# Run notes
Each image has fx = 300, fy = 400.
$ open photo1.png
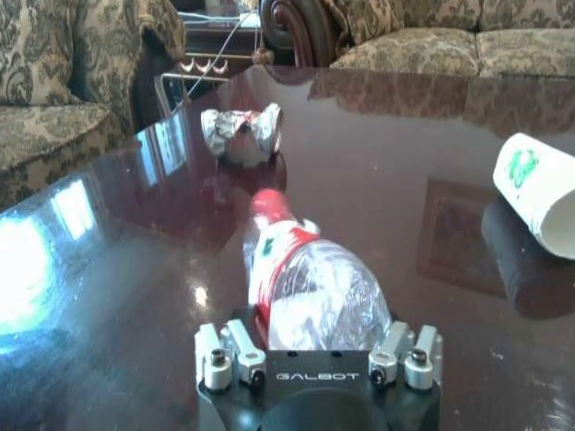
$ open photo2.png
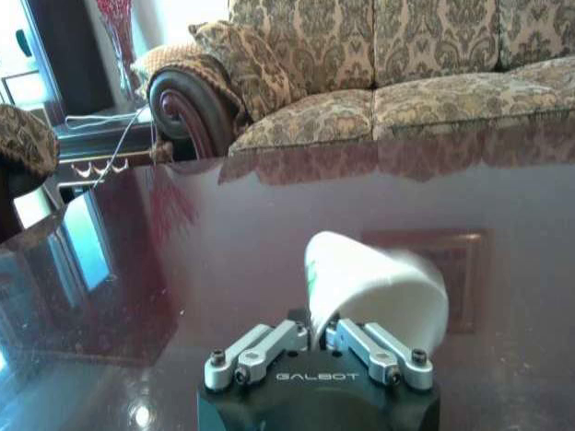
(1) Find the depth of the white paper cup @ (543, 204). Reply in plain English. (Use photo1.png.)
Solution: Roughly 25.8 centimeters from the viewpoint.
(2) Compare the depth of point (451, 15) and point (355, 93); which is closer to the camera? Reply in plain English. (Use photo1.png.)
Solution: Should be point (355, 93).
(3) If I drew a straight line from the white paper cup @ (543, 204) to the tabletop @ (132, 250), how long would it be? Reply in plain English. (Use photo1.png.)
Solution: My estimate is 40.4 centimeters.
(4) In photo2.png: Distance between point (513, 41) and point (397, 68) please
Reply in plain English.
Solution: 46.9 centimeters
